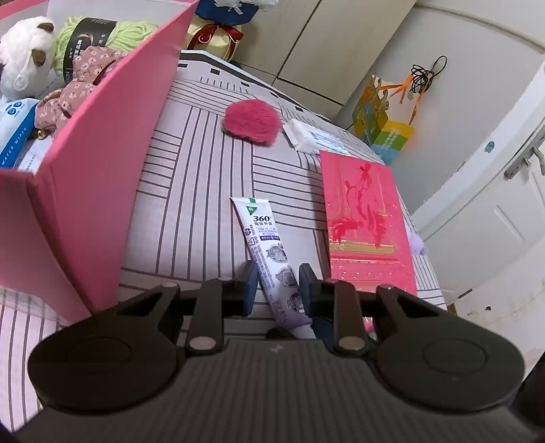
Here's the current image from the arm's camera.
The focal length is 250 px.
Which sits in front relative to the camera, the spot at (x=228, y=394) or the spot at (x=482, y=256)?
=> The spot at (x=228, y=394) sits closer.
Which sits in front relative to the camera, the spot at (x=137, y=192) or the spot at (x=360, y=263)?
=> The spot at (x=137, y=192) sits closer.
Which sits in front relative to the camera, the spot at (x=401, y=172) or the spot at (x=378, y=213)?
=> The spot at (x=378, y=213) sits closer.
